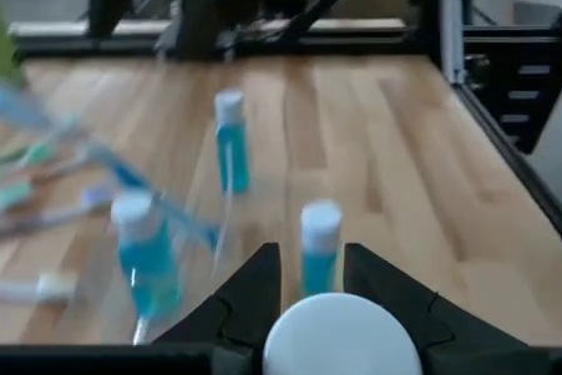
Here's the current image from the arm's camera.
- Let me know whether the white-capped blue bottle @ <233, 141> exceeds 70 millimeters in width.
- no
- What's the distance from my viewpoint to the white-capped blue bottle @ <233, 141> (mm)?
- It's roughly 397 millimeters from the lens.
